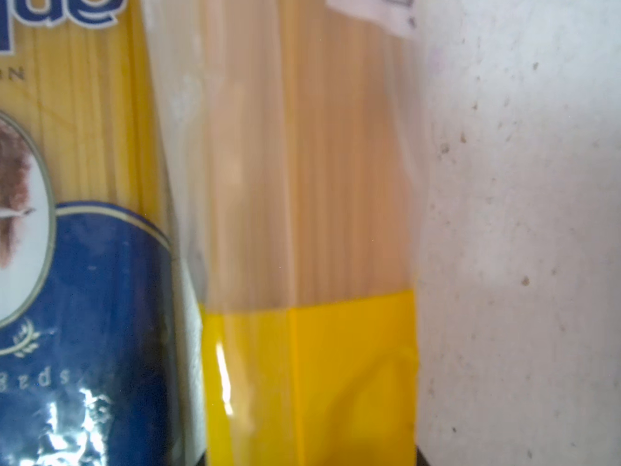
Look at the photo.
How far away from the viewer does the spot at (x=452, y=330) sit?
=> 0.098m
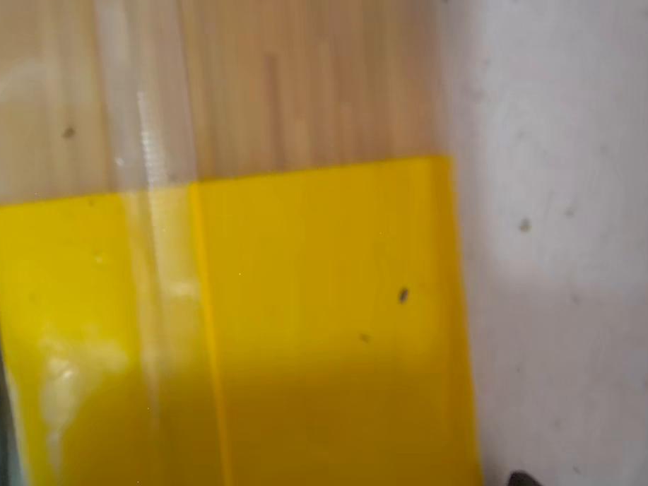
How far away from the viewer does the spot at (x=116, y=3) sit?
=> 0.064m
